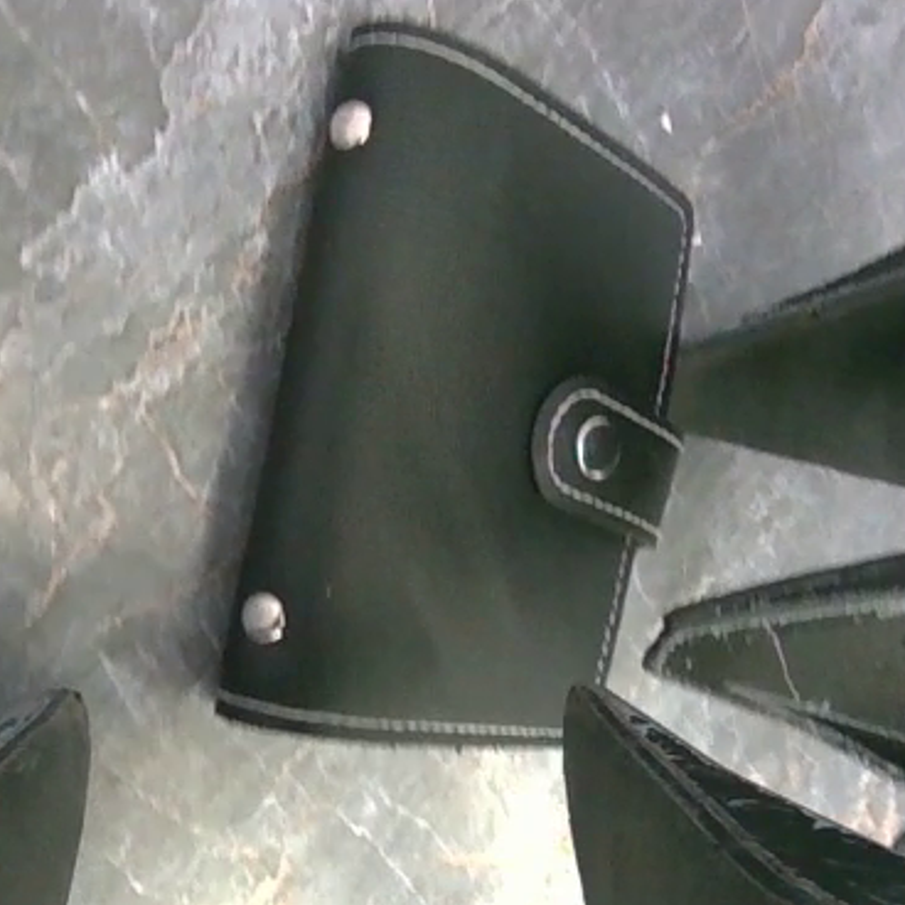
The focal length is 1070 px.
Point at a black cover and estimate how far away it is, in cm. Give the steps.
Location: (495, 244)
Edges: (414, 739), (538, 92)
Size in the image = sqrt((538 - 414)**2 + (739 - 92)**2) = 659 px
Actual size ~ 10.5 cm
Distance from the camera = focal length * actual size / size in the image = 1070 * 10.5 / 659 = 17.0 cm
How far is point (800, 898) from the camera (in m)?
0.078
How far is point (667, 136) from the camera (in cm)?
20.5
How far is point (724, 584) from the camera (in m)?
0.239
